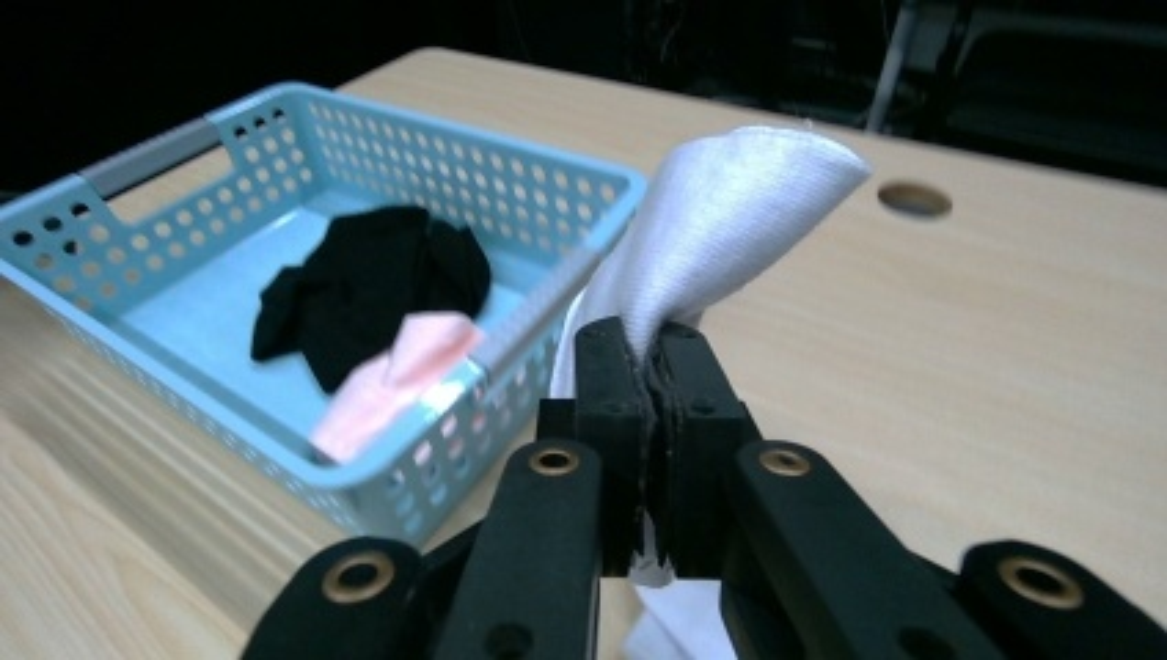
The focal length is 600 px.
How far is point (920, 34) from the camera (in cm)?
140.1
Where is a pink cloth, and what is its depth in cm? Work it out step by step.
Position in the image: (392, 378)
Edges: (321, 453), (459, 314)
Size in pixels = √((459 - 321)² + (453 - 314)²) = 196 px
Physical size ≈ 9.3 cm
Depth = focal length · physical size / size in pixels = 600 · 9.3 / 196 = 28.5 cm
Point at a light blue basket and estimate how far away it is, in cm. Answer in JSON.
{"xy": [166, 147], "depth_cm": 36.3}
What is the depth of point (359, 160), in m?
0.42
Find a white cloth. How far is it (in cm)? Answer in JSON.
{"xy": [716, 229], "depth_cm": 9.4}
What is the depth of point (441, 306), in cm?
34.4
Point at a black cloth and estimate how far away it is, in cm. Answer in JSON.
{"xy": [372, 281], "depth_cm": 34.8}
